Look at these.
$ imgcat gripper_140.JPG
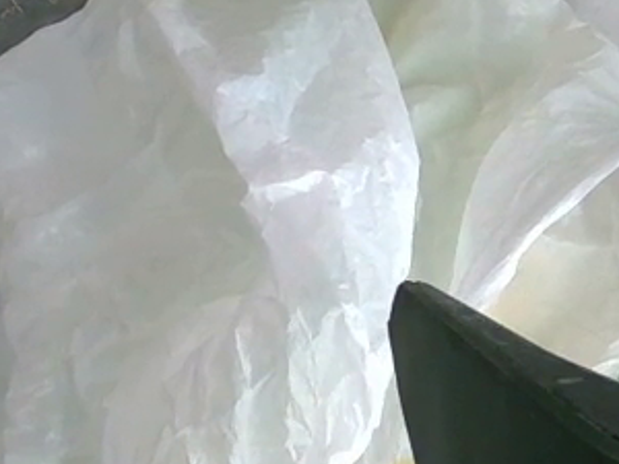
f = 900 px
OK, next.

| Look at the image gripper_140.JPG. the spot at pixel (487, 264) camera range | 240 millimetres |
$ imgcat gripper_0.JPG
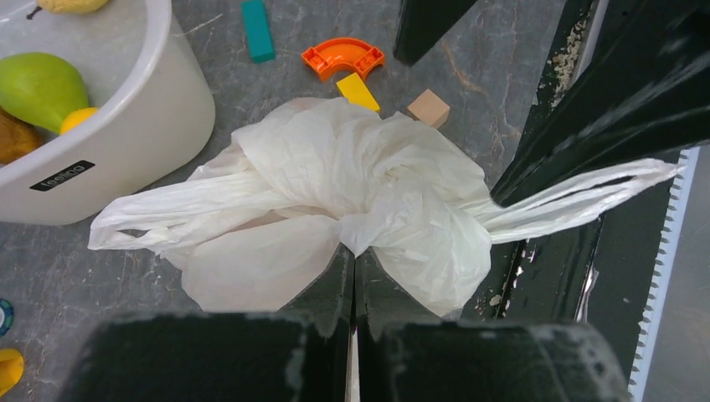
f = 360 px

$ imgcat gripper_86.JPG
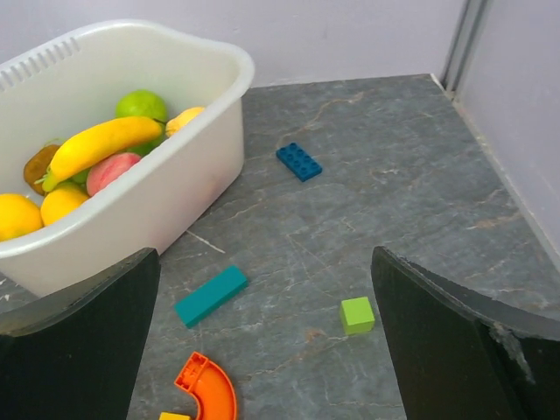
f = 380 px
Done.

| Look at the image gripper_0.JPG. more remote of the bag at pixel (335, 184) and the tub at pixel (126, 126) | the tub |
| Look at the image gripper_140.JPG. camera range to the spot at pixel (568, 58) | 303 millimetres |
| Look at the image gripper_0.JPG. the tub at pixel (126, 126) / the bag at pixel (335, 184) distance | 205 millimetres |
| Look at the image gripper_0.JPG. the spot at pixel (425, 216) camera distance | 143 millimetres |
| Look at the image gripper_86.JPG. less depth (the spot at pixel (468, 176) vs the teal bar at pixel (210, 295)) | the teal bar at pixel (210, 295) |
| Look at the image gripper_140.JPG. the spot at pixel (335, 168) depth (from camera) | 206 millimetres |
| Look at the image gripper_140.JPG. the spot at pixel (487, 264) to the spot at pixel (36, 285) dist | 115 millimetres |
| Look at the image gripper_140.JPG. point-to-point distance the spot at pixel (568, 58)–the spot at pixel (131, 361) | 181 millimetres |
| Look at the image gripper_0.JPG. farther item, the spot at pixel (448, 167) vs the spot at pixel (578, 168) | the spot at pixel (448, 167) |
